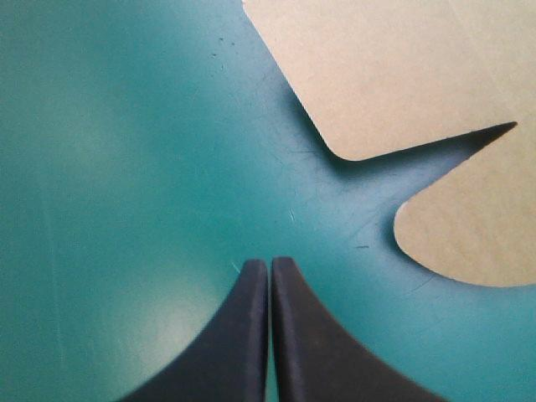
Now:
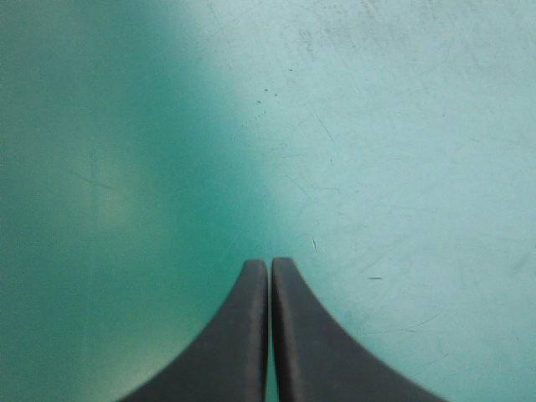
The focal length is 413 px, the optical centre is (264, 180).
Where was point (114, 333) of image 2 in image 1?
[90, 330]
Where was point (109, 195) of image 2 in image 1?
[60, 181]
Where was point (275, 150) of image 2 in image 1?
[240, 111]
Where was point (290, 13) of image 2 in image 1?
out of view
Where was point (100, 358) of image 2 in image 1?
[80, 356]
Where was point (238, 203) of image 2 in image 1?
[205, 177]
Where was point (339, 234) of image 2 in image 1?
[319, 203]
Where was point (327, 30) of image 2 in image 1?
out of view
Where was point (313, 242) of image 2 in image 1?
[292, 214]
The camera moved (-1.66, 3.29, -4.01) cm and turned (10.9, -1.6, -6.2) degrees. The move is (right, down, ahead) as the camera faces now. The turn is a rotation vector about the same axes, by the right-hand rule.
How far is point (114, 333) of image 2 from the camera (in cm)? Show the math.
In image 1: (90, 330)
Lens distortion: small
Without the rotation = (90, 330) rotated by (-10.9, 1.6, 6.2) degrees = (68, 402)
Disparity in y = 402 - 333 = 69 px
Pixels from centre = 402 - 180 = 222 px
Depth = (focal length · move down - pixels from centre · move ahead) / disparity = (413 · 3.29 - 222 · (-4.01)) / 69 = (1358.77 - (-890.22)) / 69 = 2248.99 / 69 = 32.6 cm
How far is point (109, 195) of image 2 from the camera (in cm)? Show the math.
In image 1: (60, 181)
Lens distortion: small
Without the rotation = (60, 181) rotated by (-10.9, 1.6, 6.2) degrees = (68, 238)
Disparity in y = 238 - 195 = 43 px
Pixels from centre = 238 - 180 = 58 px
Depth = (focal length · move down - pixels from centre · move ahead) / disparity = (413 · 3.29 - 58 · (-4.01)) / 43 = (1358.77 - (-232.58)) / 43 = 1591.35 / 43 = 37.0 cm
